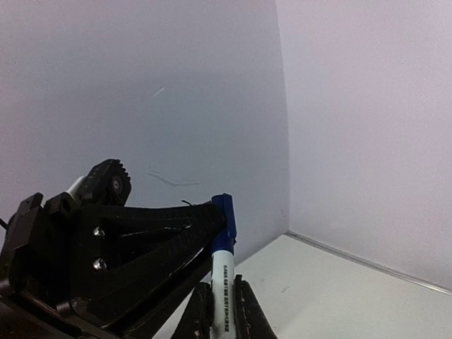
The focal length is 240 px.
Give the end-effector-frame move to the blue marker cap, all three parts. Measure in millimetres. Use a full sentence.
My fingers reach the blue marker cap once I move 0 millimeters left, 8 millimeters up and 25 millimeters forward.
